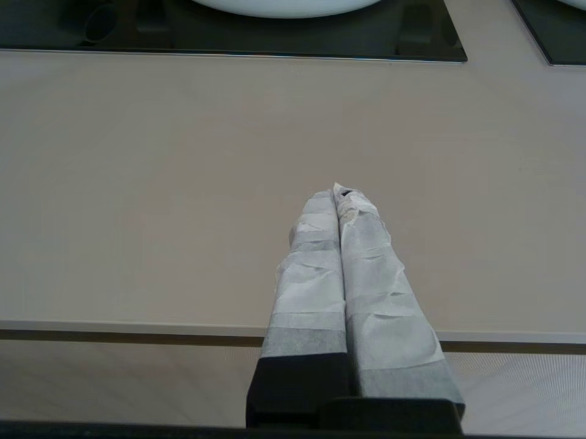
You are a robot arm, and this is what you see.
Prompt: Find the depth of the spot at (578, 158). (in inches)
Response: Roughly 11.0 inches.

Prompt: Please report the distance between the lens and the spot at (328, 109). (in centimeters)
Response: Roughly 31.1 centimeters.

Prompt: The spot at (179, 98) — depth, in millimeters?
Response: Roughly 323 millimeters.

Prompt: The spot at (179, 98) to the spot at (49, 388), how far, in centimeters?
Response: Roughly 22.4 centimeters.

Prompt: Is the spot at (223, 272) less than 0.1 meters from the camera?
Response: No.

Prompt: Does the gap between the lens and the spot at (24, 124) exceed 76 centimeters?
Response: No.

